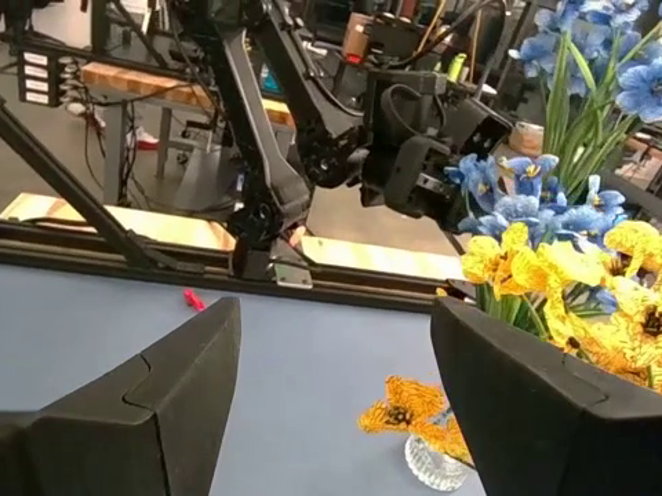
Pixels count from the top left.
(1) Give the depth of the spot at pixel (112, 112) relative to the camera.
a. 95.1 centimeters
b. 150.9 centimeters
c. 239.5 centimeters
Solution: b.
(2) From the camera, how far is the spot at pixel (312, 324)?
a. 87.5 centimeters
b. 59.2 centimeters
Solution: b.
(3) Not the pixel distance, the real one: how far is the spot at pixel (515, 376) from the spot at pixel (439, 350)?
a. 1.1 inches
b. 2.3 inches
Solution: a.
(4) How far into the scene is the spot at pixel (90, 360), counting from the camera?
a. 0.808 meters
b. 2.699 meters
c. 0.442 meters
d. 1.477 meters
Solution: c.
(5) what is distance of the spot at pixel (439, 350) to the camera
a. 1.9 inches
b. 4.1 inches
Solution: b.
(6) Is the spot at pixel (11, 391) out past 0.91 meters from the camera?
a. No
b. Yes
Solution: a.
